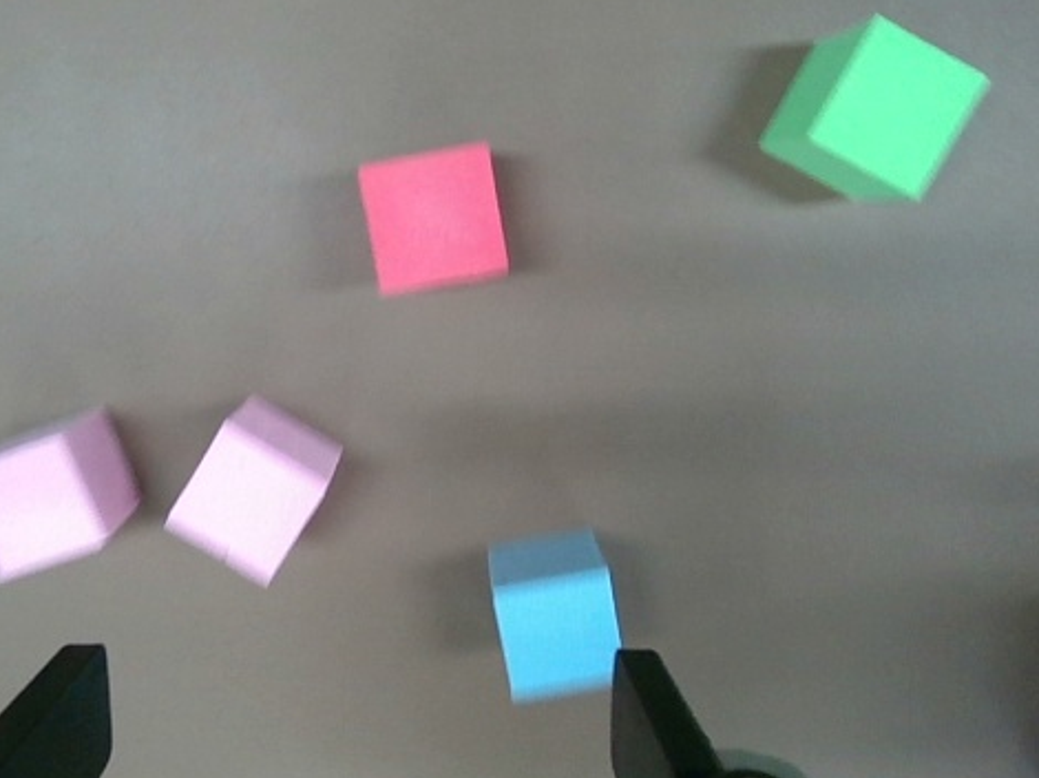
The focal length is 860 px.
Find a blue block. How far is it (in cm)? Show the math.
Position in the image: (553, 613)
Edge pixels: (543, 538), (569, 695)
Size in pixels = √((569 - 543)² + (695 - 538)²) = 159 px
Physical size ≈ 8.3 cm
Distance from the camera = focal length × physical size / size in pixels = 860 × 8.3 / 159 = 44.9 cm
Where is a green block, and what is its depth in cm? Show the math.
Position in the image: (869, 107)
Edge pixels: (798, 70), (946, 153)
Size in pixels = √((946 - 798)² + (153 - 70)²) = 170 px
Physical size ≈ 8.3 cm
Distance from the camera = focal length × physical size / size in pixels = 860 × 8.3 / 170 = 42.0 cm
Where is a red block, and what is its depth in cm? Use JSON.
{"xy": [432, 215], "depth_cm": 40.1}
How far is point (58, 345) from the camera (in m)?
0.48
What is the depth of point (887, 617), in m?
0.50
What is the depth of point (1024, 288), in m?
0.46
